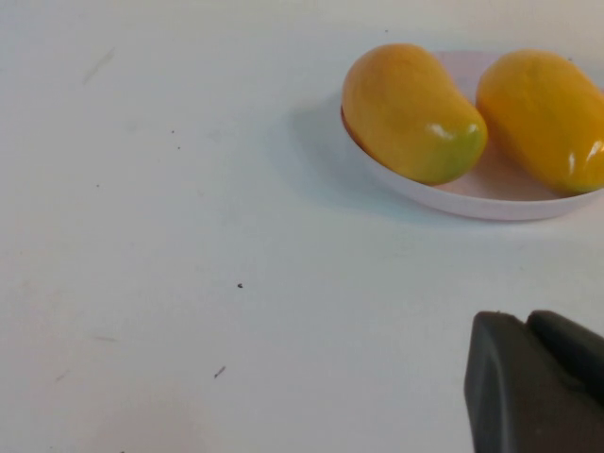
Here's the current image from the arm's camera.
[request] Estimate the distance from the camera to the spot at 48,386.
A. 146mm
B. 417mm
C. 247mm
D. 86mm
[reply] C
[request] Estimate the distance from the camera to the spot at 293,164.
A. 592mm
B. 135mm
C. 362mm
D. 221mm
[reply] C
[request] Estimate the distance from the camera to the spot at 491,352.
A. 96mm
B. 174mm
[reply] A
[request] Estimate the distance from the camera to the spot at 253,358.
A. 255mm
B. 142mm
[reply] A
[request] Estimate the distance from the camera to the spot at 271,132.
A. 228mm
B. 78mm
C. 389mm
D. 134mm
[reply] C
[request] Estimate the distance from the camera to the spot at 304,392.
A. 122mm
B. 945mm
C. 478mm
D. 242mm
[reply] D
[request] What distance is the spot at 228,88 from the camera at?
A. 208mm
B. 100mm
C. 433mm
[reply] C
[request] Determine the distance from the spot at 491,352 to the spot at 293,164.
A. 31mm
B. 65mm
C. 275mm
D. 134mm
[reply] C
